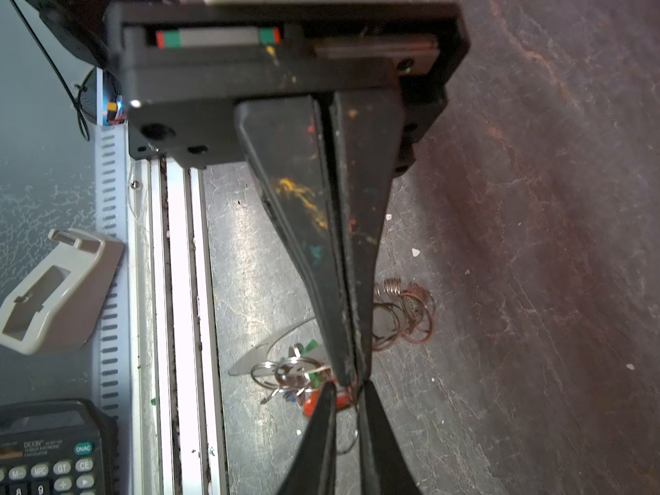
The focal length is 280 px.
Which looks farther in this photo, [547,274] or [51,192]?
[51,192]

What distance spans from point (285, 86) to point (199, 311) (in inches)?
12.00

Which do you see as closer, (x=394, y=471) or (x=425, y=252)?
(x=394, y=471)

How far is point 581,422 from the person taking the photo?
271 millimetres

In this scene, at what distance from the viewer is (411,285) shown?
305 millimetres

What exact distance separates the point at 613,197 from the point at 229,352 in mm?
459

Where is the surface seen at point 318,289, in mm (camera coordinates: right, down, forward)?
(-3, 11, 83)

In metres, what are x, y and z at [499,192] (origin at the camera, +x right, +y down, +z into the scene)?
(0.196, -0.060, 0.311)

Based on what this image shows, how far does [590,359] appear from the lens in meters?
0.278

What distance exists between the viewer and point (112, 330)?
0.324m

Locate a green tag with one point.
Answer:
(311,345)

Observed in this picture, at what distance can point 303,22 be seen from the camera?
7.7cm

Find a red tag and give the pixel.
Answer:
(311,404)

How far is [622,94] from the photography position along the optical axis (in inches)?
12.43

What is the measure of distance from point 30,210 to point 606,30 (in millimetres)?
746

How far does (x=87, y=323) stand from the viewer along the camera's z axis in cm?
31.6

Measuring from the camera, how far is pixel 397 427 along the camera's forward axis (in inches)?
11.25

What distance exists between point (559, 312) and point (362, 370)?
308 mm

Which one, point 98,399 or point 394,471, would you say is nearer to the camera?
point 394,471
